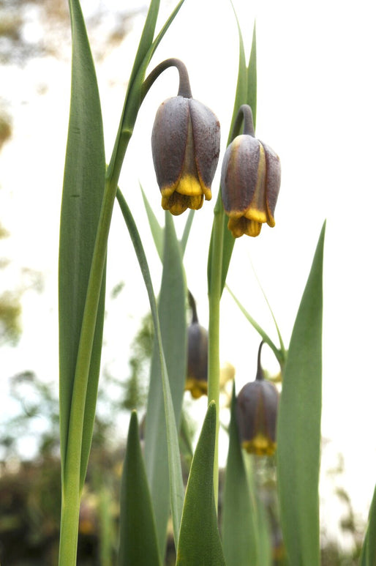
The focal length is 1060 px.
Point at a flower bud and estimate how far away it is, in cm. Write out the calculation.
Pixel: (249, 181)
Opposite edges: (249, 107), (249, 234)
Size in the image = 234 - 107 = 127 px
Actual size ≈ 3.4 cm
Depth = focal length * actual size / size in the image = 1060 * 3.4 / 127 = 28.4 cm
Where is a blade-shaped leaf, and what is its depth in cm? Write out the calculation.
Pixel: (164, 377)
Opposite edges: (120, 192), (175, 541)
Size in the image = sqrt((175 - 120)^2 + (541 - 192)^2) = 353 px
Actual size ≈ 9.1 cm
Depth = focal length * actual size / size in the image = 1060 * 9.1 / 353 = 27.3 cm
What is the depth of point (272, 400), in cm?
38.7
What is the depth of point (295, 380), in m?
0.331
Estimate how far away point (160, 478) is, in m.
0.351
